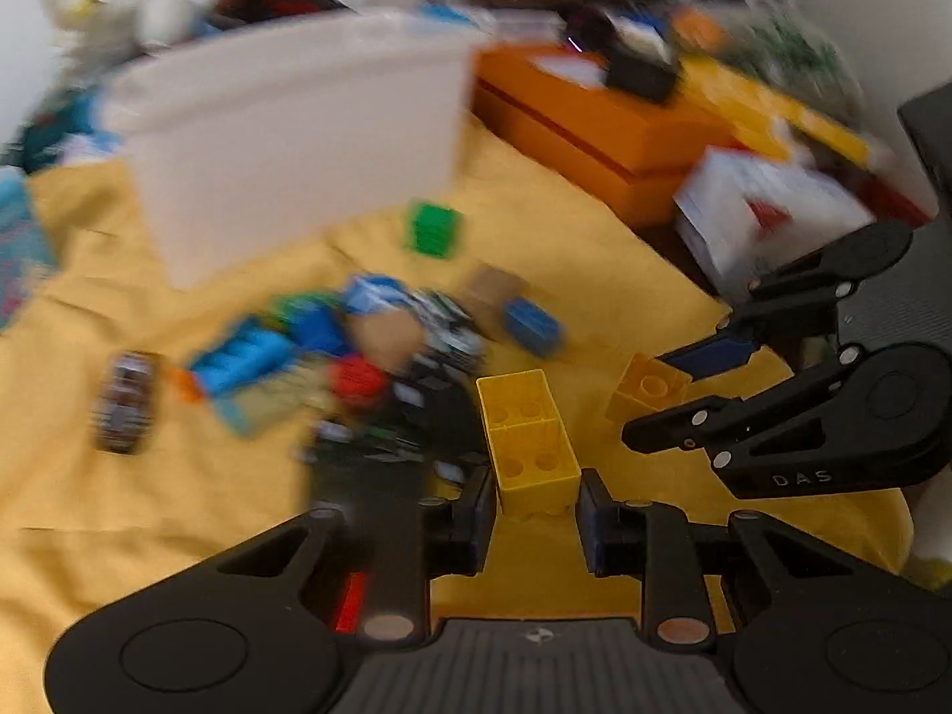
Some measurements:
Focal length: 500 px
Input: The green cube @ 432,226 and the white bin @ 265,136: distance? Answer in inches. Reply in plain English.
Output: Around 4.8 inches.
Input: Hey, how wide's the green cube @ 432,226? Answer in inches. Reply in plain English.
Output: Probably around 1.3 inches.
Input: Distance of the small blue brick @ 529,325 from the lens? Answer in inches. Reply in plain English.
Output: It's about 10.2 inches away.
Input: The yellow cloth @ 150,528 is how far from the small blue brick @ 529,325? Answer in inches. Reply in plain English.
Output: Roughly 8.4 inches.
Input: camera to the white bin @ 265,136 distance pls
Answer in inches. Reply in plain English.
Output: It's about 9.3 inches away.
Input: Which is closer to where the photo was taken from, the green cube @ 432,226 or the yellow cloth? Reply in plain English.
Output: The closer one is the yellow cloth.
